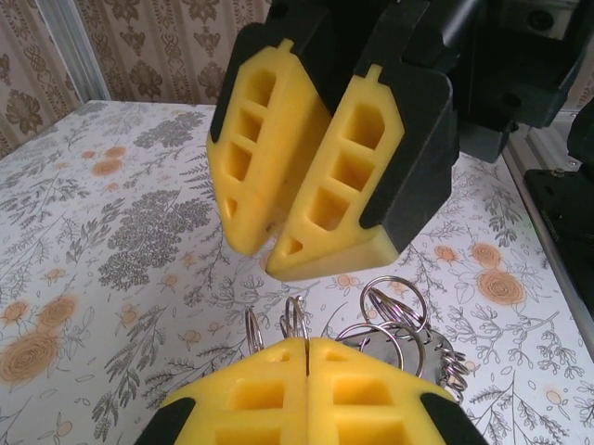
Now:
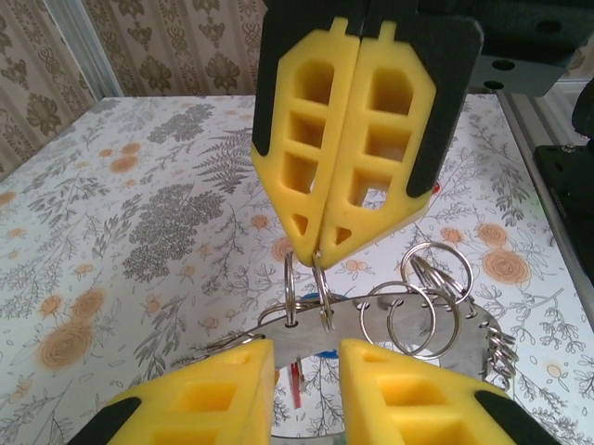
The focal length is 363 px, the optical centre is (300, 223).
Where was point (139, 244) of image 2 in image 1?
[118, 250]
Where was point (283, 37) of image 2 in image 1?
moved
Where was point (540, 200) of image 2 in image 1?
[532, 223]
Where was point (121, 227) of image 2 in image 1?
[99, 231]
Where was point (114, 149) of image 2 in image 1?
[98, 152]
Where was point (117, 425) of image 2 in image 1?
on the gripper
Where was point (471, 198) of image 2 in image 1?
[464, 218]
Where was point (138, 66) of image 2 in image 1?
[129, 70]
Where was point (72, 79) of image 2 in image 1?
[58, 79]
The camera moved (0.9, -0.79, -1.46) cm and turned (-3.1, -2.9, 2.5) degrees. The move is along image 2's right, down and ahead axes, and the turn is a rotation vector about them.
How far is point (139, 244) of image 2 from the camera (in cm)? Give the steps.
In image 1: (118, 250)
Lens distortion: small
Corrected for the turn = (118, 250) rotated by (3.1, 2.9, -2.5) degrees = (142, 237)
Parallax in y = 237 - 244 = -7 px, too small to triangulate
Estimated depth ≈ 39.9 cm
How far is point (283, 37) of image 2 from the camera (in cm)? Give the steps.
In image 1: it moved, so can't triangulate
Estimated depth ≈ 9.1 cm
